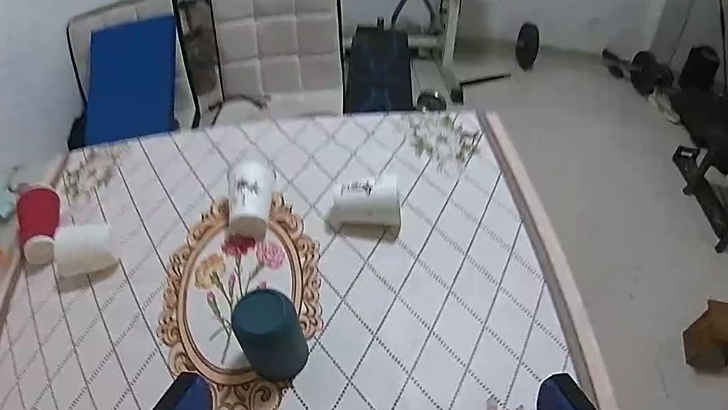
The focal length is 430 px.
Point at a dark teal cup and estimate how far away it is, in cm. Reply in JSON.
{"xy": [265, 320], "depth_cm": 39.7}
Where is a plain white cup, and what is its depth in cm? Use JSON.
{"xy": [249, 178], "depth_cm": 56.8}
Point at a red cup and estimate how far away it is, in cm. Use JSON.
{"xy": [40, 207], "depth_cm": 53.6}
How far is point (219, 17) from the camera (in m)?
1.110
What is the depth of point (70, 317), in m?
0.502
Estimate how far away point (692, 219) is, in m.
1.645
